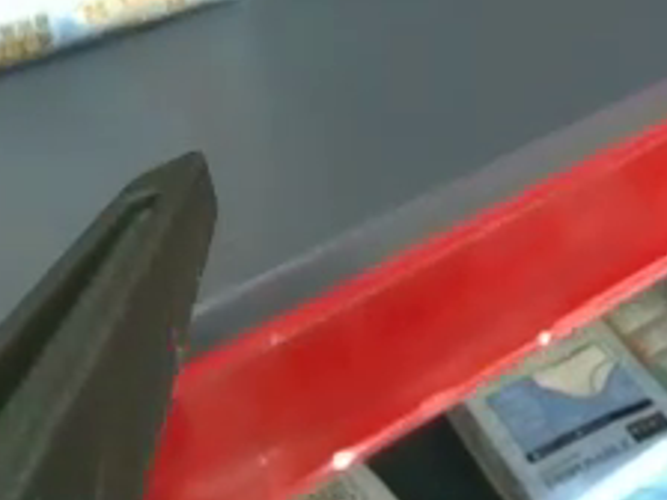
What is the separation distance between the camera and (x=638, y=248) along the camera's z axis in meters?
0.250

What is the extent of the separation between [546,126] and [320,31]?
8.0cm

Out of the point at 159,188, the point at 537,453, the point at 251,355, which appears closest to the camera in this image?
the point at 159,188

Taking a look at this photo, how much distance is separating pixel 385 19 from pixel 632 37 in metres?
0.072

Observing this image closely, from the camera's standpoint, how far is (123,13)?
29.1 cm

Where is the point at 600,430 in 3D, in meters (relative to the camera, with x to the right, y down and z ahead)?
(0.165, 0.112, 0.591)

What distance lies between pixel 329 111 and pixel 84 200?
0.063 meters

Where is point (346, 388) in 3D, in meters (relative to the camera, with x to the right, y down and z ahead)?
(0.004, 0.032, 0.227)

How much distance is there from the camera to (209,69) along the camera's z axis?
281 millimetres

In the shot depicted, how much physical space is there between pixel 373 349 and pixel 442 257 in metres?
0.026

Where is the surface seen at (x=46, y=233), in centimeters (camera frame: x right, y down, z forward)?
(-6.5, -0.4, 24.4)

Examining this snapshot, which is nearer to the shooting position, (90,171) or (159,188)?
(159,188)

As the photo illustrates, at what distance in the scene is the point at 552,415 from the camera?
0.604 m

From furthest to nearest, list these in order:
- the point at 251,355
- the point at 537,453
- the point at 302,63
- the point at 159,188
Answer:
1. the point at 537,453
2. the point at 302,63
3. the point at 251,355
4. the point at 159,188

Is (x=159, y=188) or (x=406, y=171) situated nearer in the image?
(x=159, y=188)

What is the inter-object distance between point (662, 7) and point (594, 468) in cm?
36.8

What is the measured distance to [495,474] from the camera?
0.609m

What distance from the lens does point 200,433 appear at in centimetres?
21.9

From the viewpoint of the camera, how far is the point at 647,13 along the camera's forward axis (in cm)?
27.2

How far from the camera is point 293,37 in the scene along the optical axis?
0.287 m

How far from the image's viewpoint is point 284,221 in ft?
0.765

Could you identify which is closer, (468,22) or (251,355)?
(251,355)
